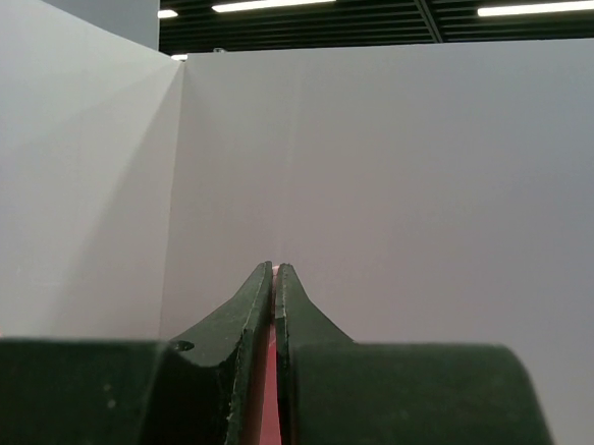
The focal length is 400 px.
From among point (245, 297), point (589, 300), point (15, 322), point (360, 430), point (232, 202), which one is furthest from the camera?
point (232, 202)

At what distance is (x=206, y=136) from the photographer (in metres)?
1.138

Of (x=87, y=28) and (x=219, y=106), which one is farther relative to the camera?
(x=219, y=106)

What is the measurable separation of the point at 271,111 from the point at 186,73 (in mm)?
316

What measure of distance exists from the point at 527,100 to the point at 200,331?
0.862 metres

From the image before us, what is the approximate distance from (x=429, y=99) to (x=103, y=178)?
0.799 m

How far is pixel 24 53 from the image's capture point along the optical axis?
802mm

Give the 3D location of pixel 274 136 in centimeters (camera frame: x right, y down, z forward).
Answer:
(-5.8, -22.2, 103.8)

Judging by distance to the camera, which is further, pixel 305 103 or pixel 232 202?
pixel 232 202

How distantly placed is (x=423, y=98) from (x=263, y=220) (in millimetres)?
491

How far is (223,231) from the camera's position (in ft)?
3.701

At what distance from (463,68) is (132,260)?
37.50 inches

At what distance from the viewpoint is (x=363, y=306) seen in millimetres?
945

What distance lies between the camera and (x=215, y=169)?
3.706 feet

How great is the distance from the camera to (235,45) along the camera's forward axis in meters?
3.859

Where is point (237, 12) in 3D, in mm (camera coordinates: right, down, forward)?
(-513, -1818, 3453)

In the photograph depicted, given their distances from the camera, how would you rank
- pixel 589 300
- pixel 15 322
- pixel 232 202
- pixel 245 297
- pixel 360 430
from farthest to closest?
pixel 232 202, pixel 15 322, pixel 589 300, pixel 245 297, pixel 360 430

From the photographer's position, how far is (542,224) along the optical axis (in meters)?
0.760

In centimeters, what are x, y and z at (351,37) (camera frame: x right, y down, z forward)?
(45.6, -157.0, 338.8)

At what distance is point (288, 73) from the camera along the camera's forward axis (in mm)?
1011

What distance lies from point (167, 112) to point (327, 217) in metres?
0.562

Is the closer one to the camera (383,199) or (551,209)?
(551,209)

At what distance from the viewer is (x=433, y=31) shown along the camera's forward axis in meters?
3.134
